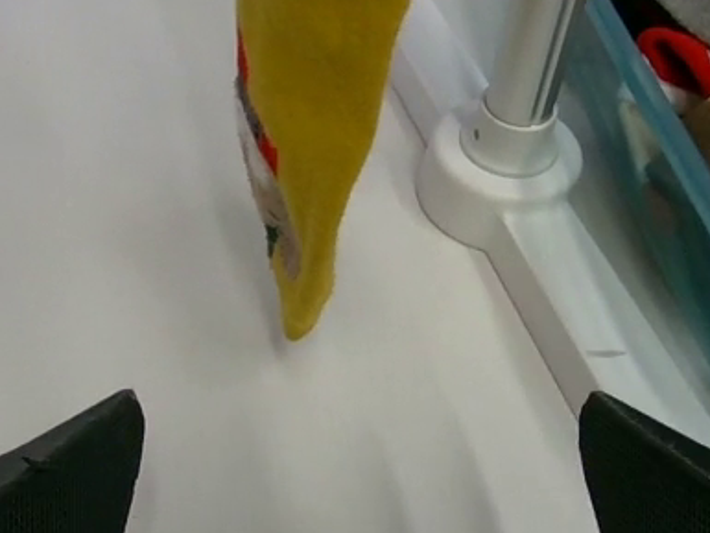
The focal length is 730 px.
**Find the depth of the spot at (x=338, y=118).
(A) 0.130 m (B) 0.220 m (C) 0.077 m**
(A)

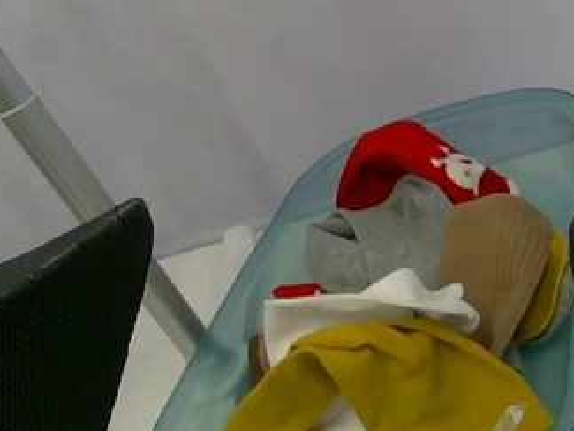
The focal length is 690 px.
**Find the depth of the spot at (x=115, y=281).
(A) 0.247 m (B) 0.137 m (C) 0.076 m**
(B)

